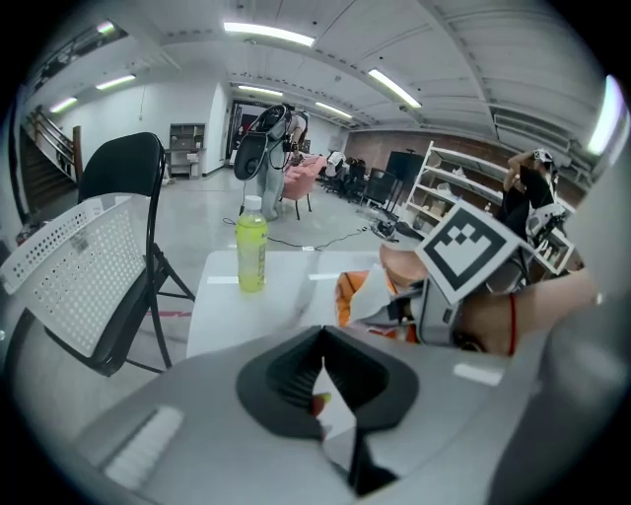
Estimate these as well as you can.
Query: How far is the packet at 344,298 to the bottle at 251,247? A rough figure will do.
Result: Approximately 19cm
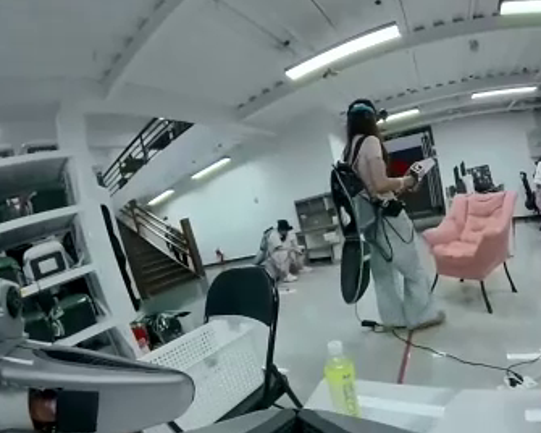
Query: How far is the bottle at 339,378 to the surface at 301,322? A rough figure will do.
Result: Approximately 180cm
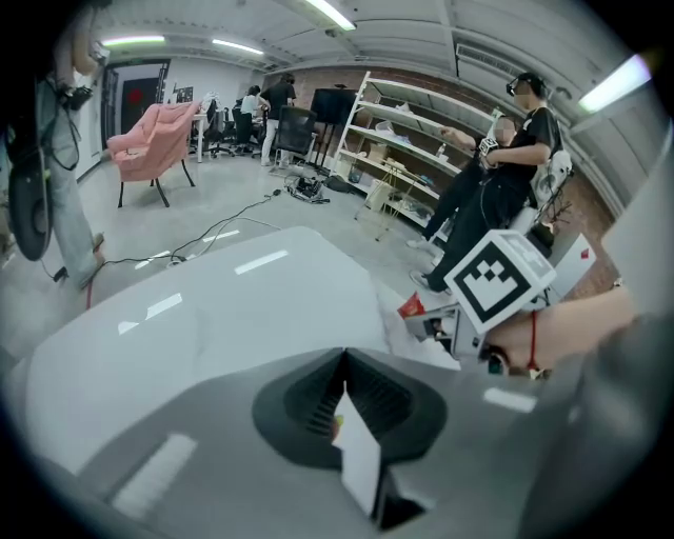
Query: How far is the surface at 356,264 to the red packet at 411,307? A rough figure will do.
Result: Approximately 14cm
